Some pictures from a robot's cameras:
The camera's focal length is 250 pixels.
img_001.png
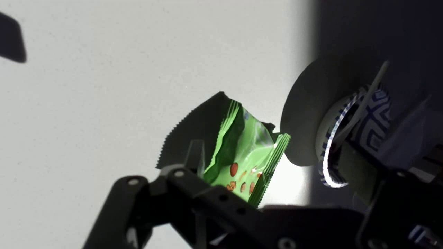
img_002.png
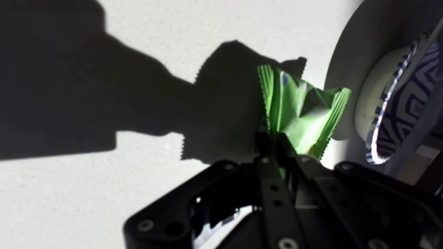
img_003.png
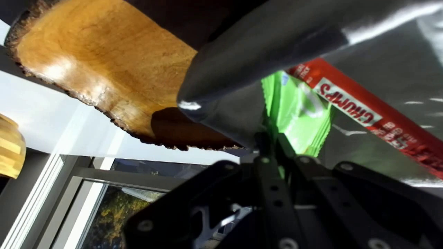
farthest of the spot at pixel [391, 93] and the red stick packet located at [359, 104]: the spot at pixel [391, 93]
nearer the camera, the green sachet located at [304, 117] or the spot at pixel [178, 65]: the green sachet located at [304, 117]
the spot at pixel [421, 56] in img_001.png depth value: 44.1 centimeters
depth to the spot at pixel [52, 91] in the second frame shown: 9.7 centimeters
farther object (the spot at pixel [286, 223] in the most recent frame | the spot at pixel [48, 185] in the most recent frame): the spot at pixel [48, 185] in the most recent frame
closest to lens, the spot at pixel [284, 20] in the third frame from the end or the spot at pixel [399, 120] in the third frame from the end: the spot at pixel [284, 20] in the third frame from the end
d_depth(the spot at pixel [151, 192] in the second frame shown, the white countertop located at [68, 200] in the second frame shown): 2.8 centimeters
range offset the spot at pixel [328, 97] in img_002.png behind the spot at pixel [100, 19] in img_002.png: 7.7 centimeters
